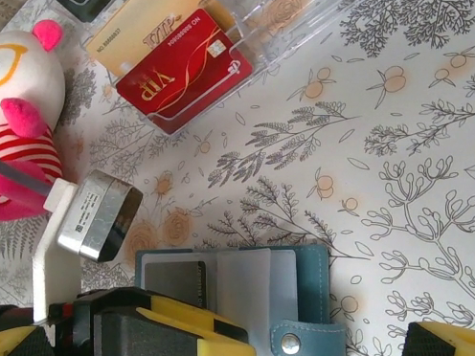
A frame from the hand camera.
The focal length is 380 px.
Query: For the slowest grab of the card holder near column 312, row 297, should the gripper parked at the left or right edge of the picture be used? Return JSON.
Result: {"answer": "left"}
Query: With pixel x increasing to the right, is the image centre's x minus the card holder near column 312, row 297's x-coordinate positive or negative? Return JSON.
Result: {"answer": "negative"}
